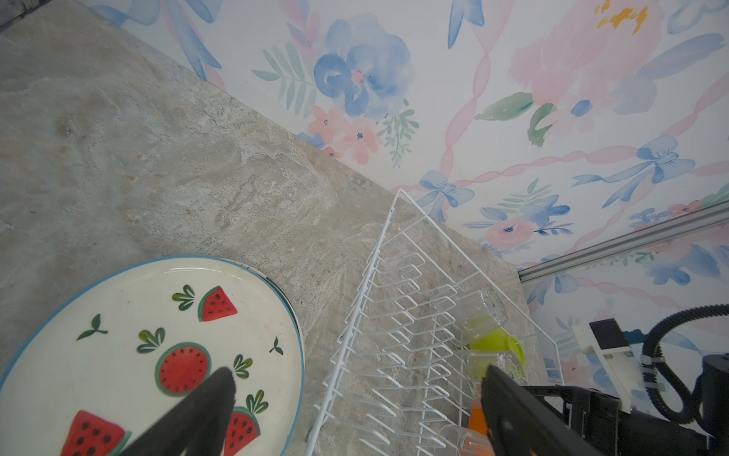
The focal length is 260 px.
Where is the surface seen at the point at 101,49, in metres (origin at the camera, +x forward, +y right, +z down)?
(0.320, -0.323, -0.218)

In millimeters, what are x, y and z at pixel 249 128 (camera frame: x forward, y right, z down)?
(408, -175, -159)

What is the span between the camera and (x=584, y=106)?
43.0cm

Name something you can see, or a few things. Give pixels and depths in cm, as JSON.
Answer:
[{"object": "watermelon plate", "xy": [158, 355], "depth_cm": 21.8}]

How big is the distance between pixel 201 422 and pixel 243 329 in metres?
0.22

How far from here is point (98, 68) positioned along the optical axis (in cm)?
30.9

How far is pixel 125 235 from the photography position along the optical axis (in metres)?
0.26

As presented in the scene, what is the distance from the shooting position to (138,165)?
293 millimetres

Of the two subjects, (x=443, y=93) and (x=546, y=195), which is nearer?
(x=443, y=93)

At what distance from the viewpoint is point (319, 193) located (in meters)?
0.44

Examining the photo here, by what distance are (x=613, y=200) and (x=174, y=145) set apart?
2.887ft

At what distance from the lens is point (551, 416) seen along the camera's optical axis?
69 millimetres

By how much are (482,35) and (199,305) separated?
47.8 cm

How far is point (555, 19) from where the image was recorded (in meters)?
0.34

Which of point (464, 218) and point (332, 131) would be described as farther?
point (464, 218)

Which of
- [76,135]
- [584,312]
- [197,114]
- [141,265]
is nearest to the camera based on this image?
[141,265]

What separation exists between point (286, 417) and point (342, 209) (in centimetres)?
30.1

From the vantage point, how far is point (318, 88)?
16.56 inches
